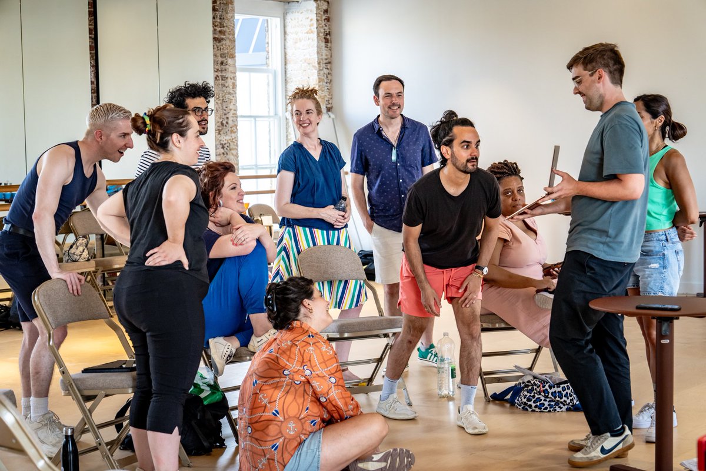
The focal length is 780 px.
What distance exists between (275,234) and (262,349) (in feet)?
17.3

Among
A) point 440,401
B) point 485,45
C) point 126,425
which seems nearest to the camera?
point 126,425

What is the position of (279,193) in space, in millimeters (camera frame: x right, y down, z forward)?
(-428, -240, 4504)

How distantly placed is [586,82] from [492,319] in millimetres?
1586

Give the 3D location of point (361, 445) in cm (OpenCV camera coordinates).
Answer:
(3, 76, 282)

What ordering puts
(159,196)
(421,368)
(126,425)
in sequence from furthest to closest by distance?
(421,368), (126,425), (159,196)

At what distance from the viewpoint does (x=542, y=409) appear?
163 inches

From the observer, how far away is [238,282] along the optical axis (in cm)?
385

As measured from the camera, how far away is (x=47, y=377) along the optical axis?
3.70m

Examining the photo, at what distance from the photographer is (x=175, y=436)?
292 centimetres

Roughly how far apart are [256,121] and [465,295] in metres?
8.07

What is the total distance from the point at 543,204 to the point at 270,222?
4220mm

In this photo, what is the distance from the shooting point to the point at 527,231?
14.9 feet

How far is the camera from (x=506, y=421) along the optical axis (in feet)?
13.2

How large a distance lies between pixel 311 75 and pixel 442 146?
25.1 feet

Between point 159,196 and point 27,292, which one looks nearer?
point 159,196

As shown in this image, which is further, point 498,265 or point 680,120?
point 680,120

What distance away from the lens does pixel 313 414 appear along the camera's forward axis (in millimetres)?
2797

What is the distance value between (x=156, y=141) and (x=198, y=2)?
6.93m

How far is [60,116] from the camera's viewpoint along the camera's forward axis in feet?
28.0

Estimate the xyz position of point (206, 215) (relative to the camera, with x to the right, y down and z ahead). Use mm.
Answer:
(-573, -77, 3049)

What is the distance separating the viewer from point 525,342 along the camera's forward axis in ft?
18.9

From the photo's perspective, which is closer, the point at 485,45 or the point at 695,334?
the point at 695,334
